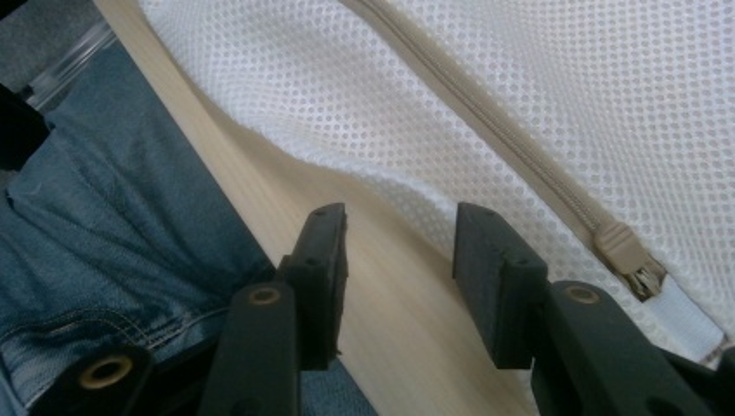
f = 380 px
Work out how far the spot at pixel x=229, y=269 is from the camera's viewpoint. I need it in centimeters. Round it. 25 cm
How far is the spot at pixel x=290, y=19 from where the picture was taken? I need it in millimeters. 155 mm
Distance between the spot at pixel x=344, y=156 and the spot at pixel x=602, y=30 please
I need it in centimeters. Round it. 11 cm
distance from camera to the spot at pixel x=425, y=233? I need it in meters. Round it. 0.14 m
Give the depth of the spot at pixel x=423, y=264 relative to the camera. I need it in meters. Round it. 0.14 m
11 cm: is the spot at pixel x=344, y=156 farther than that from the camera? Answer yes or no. Yes
